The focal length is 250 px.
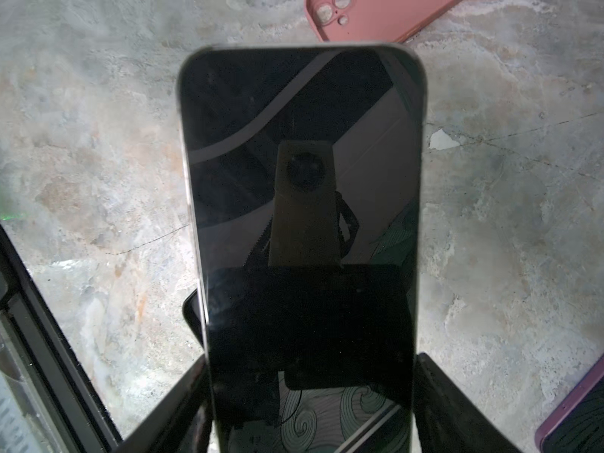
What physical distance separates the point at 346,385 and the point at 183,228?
0.709 feet

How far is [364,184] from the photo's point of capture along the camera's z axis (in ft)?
0.235

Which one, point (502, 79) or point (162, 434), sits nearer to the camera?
point (162, 434)

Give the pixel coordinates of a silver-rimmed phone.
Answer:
(301,177)

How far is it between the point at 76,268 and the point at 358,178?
33.5 centimetres

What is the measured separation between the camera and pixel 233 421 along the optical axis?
8.3 cm

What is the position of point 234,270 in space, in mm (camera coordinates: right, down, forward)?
(-19, 12, 76)

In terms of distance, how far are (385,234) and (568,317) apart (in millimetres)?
196

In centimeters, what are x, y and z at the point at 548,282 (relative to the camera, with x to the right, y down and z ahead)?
(17.5, 3.7, 17.3)

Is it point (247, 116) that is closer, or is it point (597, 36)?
point (247, 116)

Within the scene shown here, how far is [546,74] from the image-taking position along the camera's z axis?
172 mm

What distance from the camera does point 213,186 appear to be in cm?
7.2

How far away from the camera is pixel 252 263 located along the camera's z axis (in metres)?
0.075

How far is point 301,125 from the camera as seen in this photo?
0.069 m

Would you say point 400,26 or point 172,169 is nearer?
point 400,26

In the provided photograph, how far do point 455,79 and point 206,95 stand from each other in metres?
0.199

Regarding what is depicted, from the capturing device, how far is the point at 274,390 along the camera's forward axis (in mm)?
81

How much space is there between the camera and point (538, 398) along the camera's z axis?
17.4 cm
